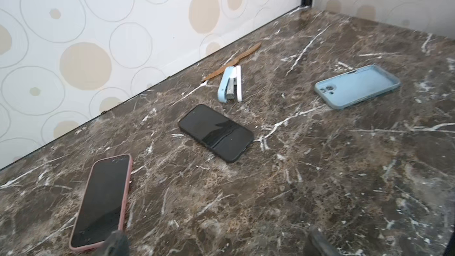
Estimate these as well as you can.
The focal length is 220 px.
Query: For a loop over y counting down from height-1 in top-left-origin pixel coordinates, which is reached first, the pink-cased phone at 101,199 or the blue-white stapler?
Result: The pink-cased phone.
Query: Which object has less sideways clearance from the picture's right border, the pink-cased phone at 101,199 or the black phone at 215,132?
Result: The black phone.
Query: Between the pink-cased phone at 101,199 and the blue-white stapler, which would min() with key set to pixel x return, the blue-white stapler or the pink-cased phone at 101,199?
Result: The pink-cased phone.
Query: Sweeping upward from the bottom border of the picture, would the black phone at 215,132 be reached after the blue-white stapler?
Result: No.
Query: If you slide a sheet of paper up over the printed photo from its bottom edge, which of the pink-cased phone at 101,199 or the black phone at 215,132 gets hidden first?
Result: The pink-cased phone.
